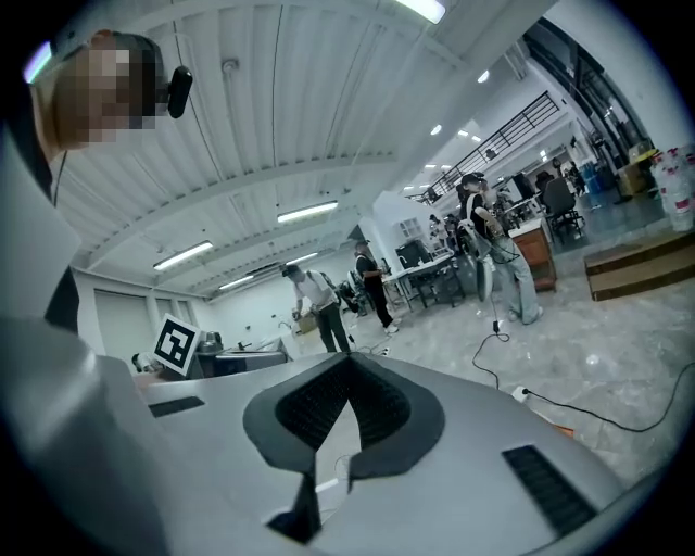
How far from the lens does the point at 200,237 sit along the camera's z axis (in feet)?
7.94

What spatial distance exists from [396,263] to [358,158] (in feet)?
8.35

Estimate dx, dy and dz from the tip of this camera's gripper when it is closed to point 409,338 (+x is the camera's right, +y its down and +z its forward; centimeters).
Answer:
(85.9, 89.0, 199.4)

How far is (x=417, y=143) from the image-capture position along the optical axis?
7.223 ft

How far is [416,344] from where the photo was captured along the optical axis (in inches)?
73.07

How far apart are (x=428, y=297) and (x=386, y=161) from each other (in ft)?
8.99

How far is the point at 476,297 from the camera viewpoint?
7.169 feet

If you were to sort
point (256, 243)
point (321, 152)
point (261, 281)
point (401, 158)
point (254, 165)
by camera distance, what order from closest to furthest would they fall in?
1. point (254, 165)
2. point (321, 152)
3. point (401, 158)
4. point (256, 243)
5. point (261, 281)

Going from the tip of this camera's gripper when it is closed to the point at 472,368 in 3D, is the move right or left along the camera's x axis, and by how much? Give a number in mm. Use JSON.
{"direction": "right", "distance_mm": 1007}

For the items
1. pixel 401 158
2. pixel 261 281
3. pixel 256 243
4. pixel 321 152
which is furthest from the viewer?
pixel 261 281

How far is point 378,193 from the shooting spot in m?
3.66

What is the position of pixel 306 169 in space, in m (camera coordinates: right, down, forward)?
(-0.591, -1.427, 2.091)

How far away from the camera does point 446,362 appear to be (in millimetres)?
1277

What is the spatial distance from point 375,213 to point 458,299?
9.451 feet

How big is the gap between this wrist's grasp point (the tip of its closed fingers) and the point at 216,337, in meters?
0.24

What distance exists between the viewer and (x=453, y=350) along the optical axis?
1388 millimetres

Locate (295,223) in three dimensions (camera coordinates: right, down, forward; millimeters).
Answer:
(-1274, -1145, 3812)

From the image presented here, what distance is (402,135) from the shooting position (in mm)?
2252

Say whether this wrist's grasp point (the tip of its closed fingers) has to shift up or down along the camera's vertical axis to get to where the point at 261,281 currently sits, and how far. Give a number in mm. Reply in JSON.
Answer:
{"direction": "down", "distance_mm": 274}

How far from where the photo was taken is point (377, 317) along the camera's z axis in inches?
149.68

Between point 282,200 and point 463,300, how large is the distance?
141.23 inches

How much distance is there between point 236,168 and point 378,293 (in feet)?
9.24

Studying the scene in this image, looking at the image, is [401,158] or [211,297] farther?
[211,297]

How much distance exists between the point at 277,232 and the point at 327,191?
1.52 metres

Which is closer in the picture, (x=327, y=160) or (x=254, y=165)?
(x=254, y=165)

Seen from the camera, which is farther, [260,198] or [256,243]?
[256,243]

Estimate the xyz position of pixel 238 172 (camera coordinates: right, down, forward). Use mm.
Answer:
(-1416, -1264, 1699)
